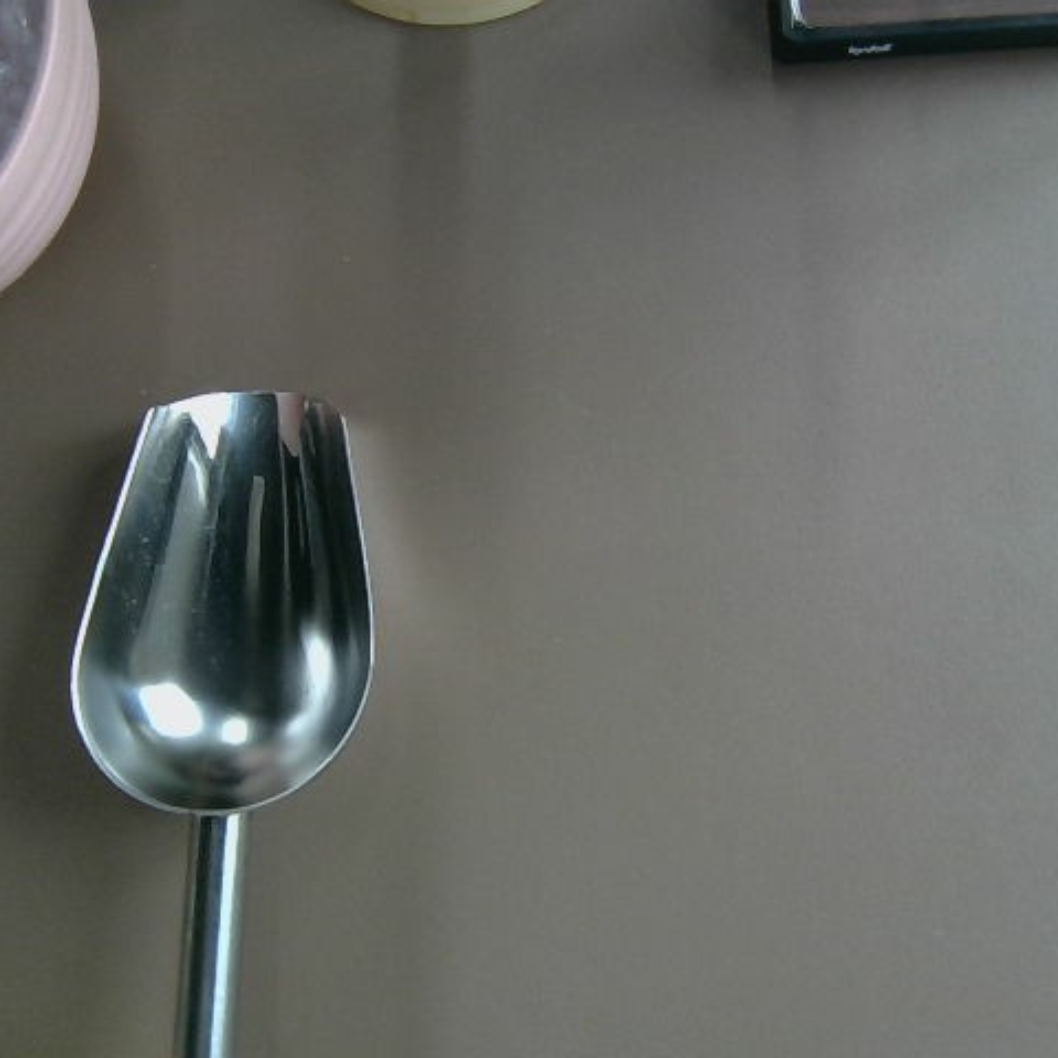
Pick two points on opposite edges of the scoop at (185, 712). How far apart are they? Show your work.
Real size: about 9.1 cm
Endpoints: (71, 682), (337, 752)
Size in the image = sqrt((337 - 71)^2 + (752 - 682)^2) = 275 px
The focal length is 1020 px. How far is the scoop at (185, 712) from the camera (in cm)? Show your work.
Depth = focal length * real size / size in the image = 1020 * 9.1 / 275 = 33.8 cm
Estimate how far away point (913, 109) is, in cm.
38.8
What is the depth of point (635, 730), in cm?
37.4
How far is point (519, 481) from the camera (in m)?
0.38
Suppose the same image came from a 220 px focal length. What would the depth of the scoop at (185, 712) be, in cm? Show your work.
Depth = focal length * real size / size in the image = 220 * 9.1 / 275 = 7.3 cm
